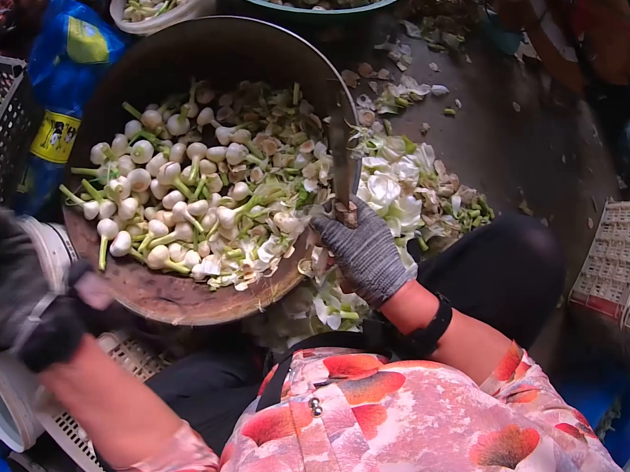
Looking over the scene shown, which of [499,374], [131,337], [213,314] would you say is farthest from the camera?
[131,337]

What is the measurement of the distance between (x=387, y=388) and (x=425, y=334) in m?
0.09

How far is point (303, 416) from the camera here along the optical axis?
0.694 ft

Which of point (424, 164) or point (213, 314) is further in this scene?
point (424, 164)

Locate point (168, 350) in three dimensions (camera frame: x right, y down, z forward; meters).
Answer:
(-0.390, 0.305, 0.663)

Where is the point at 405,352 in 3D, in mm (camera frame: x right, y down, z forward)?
(102, 124, 288)

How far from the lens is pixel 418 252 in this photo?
671 mm

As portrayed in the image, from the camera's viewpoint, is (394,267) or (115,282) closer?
(394,267)

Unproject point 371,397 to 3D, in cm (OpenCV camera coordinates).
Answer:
(5.1, 13.4, 21.3)

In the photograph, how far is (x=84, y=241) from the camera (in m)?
0.48

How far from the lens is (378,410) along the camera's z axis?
0.653 feet

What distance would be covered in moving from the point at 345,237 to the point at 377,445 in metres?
0.20

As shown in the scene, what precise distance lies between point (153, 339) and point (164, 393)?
1.220 ft

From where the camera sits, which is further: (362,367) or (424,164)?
(424,164)

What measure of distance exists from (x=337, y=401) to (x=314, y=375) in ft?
0.27

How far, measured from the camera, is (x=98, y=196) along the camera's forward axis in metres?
0.51

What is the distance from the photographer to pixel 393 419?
187 millimetres

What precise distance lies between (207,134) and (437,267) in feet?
1.96

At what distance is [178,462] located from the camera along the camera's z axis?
19.7 cm

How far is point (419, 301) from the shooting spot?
0.28 m

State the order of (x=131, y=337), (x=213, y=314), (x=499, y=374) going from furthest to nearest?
(x=131, y=337)
(x=213, y=314)
(x=499, y=374)

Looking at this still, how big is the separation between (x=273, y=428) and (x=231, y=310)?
317 mm

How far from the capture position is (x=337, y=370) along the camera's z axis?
0.30 m
